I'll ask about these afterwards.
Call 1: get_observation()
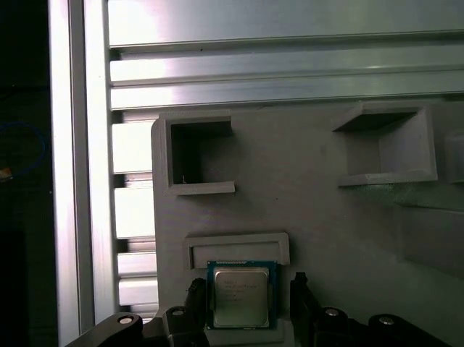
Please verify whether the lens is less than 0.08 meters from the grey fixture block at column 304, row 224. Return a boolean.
false

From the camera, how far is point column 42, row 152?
1.028 meters

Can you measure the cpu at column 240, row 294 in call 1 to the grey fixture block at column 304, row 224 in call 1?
0.054 meters

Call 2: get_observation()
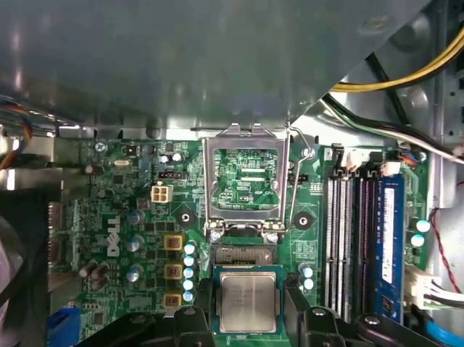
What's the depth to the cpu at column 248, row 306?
0.151 meters

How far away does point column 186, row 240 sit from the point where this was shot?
0.184 meters

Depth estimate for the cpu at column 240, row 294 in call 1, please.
0.154 meters

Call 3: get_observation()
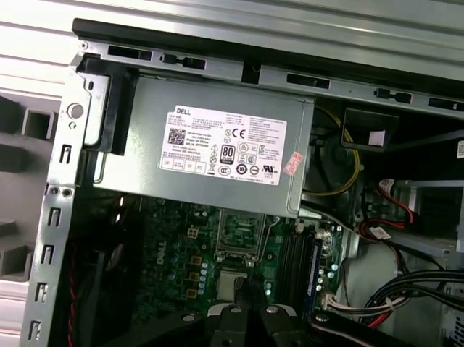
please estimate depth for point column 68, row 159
0.171 meters

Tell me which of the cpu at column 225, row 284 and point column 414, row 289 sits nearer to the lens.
point column 414, row 289

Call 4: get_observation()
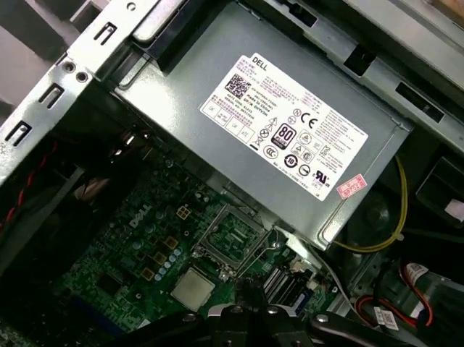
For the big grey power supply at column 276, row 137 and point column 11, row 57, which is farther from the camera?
point column 11, row 57

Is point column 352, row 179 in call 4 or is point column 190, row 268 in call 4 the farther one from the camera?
point column 190, row 268 in call 4

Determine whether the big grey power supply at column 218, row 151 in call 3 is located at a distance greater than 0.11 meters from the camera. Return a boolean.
true

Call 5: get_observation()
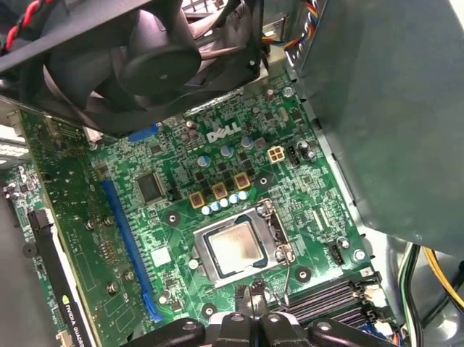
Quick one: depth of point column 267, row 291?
0.213 meters

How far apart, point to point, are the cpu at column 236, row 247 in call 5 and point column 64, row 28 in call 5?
0.169 meters

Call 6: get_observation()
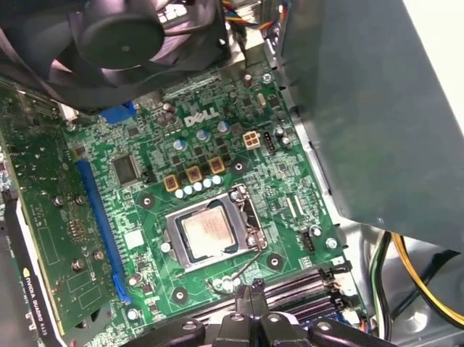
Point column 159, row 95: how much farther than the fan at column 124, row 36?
0.098 meters

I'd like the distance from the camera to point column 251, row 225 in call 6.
0.212 meters

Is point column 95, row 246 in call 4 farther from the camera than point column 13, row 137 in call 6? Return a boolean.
true

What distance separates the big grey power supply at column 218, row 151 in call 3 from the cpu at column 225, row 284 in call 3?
0.189 meters

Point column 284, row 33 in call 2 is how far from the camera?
0.061 meters

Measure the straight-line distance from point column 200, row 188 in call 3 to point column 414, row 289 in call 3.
0.228 meters

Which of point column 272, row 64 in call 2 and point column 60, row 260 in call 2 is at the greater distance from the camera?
point column 60, row 260 in call 2

